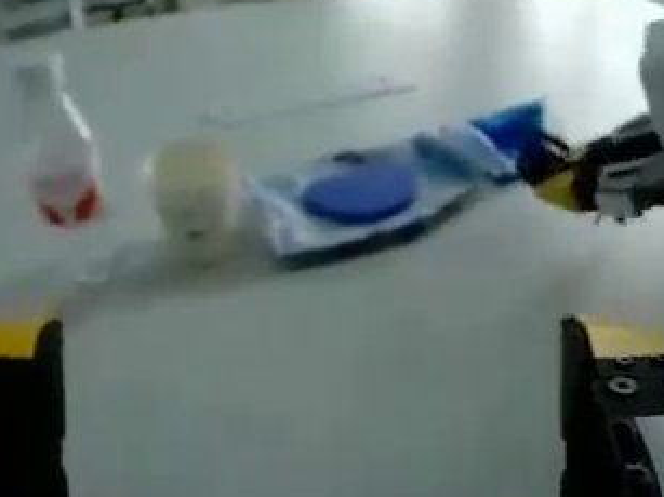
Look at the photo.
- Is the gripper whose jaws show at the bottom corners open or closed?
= The gripper is open.
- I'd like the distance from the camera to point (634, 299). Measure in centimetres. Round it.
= 32
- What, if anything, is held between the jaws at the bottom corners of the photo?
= Nothing
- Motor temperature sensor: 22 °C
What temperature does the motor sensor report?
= The motor sensor reports 22 °C.
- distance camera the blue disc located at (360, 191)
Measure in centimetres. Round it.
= 41
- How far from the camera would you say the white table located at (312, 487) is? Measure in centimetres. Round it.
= 23
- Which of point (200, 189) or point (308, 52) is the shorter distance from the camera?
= point (200, 189)
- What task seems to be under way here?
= Handling items on a table
